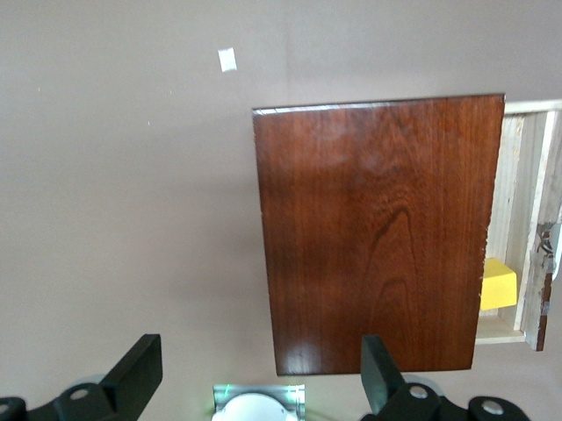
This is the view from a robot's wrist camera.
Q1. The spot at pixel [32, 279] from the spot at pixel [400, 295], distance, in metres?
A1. Best guess: 0.681 metres.

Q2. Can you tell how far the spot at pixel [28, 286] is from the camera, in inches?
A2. About 26.2 inches.

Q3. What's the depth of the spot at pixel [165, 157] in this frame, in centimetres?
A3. It's 57.8 centimetres away.

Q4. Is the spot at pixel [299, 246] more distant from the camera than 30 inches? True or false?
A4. false

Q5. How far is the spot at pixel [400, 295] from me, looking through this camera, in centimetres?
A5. Its depth is about 41.0 centimetres.

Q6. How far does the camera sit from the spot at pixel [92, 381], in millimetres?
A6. About 729 millimetres from the camera.

